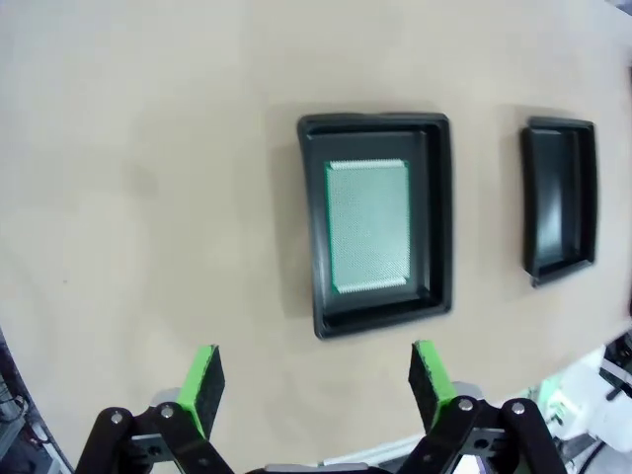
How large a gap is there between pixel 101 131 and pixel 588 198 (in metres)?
0.554

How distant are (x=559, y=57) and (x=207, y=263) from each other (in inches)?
19.02

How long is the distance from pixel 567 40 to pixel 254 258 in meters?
0.484

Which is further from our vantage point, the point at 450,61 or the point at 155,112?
the point at 450,61

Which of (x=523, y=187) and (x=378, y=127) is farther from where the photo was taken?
(x=523, y=187)

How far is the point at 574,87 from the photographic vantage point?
348mm

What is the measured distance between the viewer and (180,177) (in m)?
0.284

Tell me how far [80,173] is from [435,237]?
0.337 meters

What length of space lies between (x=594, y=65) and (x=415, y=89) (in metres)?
0.330

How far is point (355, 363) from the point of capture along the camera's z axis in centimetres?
35.7

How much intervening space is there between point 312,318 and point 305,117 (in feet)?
0.606

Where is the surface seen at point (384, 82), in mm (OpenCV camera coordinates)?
(64, -147, 302)

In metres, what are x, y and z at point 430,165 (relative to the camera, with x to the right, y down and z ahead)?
(0.108, -0.072, 0.320)

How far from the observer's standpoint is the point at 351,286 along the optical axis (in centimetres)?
33.5

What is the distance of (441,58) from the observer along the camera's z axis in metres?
0.307

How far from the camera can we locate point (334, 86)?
294mm

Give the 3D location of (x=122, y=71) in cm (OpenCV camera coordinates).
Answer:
(-16.7, -14.8, 25.2)

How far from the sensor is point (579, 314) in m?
0.428

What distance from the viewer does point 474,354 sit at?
0.390 meters

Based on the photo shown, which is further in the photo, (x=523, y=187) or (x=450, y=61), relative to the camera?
(x=523, y=187)

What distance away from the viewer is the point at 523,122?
34.1 centimetres
